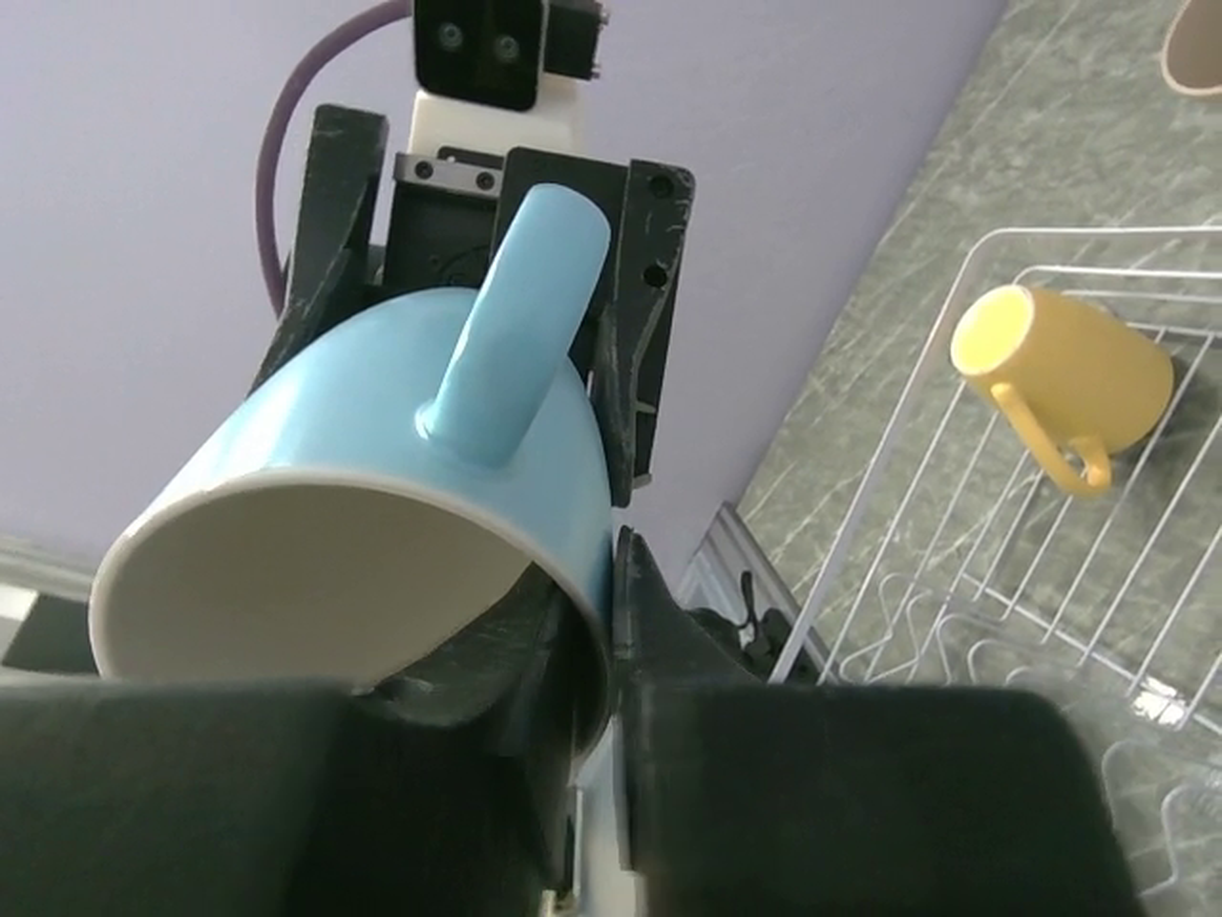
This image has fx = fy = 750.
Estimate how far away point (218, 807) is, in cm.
3.0
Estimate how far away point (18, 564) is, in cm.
75.5
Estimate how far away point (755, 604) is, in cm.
77.4
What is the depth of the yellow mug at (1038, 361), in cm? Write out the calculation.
Physical size ≈ 12.2 cm
Opposite edges: (970, 309), (1138, 438)
Size in pixels = √((1138 − 970)² + (438 − 309)²) = 212 px
Distance = focal length × physical size ÷ size in pixels = 750 × 12.2 ÷ 212 = 43.2 cm
